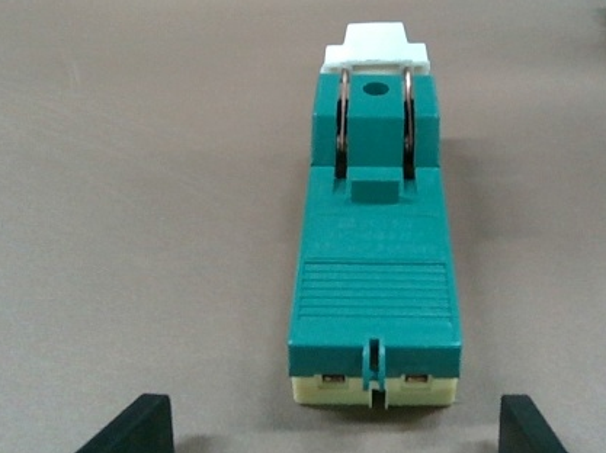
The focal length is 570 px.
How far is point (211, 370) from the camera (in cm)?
16.4
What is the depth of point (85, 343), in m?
0.17
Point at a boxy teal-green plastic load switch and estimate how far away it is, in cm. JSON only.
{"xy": [374, 328], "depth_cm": 14.0}
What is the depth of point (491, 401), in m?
0.16
